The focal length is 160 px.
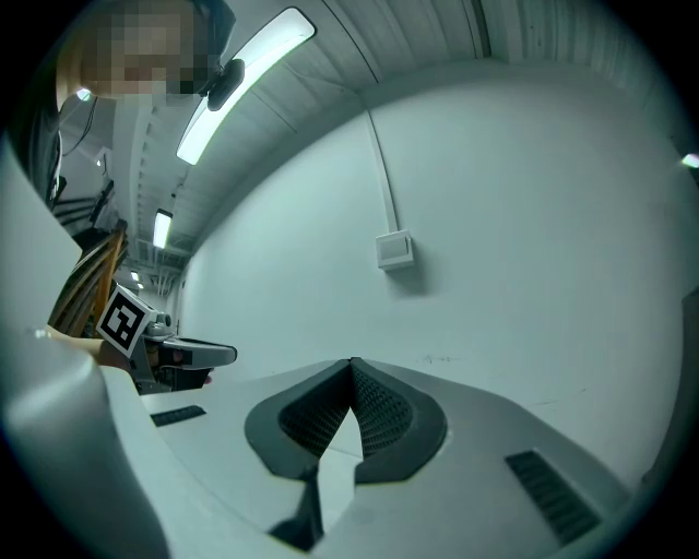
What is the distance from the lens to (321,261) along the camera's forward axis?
0.541m

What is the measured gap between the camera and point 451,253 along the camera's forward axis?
1.150 feet

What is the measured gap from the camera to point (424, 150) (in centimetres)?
43.3

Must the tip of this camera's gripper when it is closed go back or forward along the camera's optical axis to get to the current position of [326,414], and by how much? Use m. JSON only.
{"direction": "back", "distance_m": 0.031}

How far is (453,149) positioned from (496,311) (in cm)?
48.3

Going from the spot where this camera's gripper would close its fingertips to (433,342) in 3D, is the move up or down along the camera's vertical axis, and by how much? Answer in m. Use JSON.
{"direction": "down", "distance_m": 0.088}

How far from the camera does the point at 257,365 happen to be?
2.006 feet

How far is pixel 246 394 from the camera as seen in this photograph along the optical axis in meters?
0.619

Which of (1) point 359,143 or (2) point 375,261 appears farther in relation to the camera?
(1) point 359,143

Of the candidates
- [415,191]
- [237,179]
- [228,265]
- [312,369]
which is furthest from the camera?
[237,179]

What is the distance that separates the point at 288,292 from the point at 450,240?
0.544 meters

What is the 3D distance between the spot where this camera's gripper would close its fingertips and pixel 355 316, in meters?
0.338

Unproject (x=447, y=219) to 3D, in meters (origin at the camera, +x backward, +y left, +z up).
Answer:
(-0.368, -0.241, 0.149)

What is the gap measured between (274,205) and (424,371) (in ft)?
3.152

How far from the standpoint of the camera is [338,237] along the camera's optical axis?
0.528m

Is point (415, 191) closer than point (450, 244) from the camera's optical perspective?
No

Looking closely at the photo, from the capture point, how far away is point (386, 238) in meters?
0.397

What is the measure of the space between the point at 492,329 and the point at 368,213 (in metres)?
0.446

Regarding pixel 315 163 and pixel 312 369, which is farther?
pixel 315 163

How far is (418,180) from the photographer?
1.396ft

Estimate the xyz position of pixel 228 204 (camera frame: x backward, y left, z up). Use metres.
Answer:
(-1.342, 1.224, 0.744)

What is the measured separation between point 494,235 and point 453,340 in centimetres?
25.8

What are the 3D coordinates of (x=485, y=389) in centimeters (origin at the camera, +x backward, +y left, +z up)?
(-25.2, -28.3, -23.3)

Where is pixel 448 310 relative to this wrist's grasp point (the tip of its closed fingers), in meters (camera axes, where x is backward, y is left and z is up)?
(-0.226, -0.221, -0.017)

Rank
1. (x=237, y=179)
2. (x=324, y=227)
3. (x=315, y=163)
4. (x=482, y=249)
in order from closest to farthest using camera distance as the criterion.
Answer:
(x=482, y=249) < (x=324, y=227) < (x=315, y=163) < (x=237, y=179)

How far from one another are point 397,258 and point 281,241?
1.747ft

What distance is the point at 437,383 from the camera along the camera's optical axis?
1.000 feet
